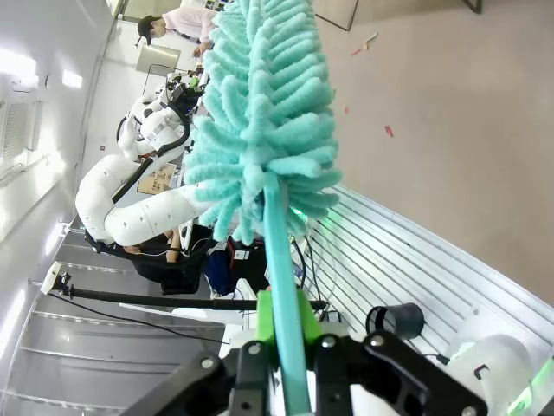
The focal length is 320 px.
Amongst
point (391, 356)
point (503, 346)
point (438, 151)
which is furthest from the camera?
point (438, 151)

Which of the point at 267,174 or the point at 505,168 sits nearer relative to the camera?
the point at 267,174

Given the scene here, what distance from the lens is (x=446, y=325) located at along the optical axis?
0.48 m

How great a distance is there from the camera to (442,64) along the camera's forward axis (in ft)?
1.62

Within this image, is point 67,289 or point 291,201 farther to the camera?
point 67,289

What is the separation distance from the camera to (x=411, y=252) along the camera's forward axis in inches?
23.53

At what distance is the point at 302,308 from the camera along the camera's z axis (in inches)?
4.91

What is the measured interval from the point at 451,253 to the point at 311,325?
0.49 metres

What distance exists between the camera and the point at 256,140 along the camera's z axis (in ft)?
0.47

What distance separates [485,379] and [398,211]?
0.37 metres

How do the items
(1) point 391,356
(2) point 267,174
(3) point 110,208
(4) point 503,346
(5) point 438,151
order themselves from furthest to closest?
1. (3) point 110,208
2. (5) point 438,151
3. (4) point 503,346
4. (2) point 267,174
5. (1) point 391,356

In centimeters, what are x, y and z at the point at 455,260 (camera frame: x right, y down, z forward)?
(32.5, 7.5, 48.8)

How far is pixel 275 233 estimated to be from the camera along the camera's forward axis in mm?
132

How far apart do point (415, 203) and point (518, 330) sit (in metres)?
0.31

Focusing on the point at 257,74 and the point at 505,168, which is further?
the point at 505,168

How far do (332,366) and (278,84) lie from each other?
0.13m

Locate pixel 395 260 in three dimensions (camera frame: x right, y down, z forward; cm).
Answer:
(26.5, 9.2, 63.7)

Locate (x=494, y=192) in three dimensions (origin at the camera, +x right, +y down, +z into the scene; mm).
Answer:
(336, -37, 392)

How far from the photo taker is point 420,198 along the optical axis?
54.8cm

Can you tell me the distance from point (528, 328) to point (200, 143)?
0.50 meters

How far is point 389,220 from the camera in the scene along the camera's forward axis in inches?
25.94

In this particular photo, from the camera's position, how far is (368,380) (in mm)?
98

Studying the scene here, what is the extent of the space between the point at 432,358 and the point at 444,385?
1.687ft
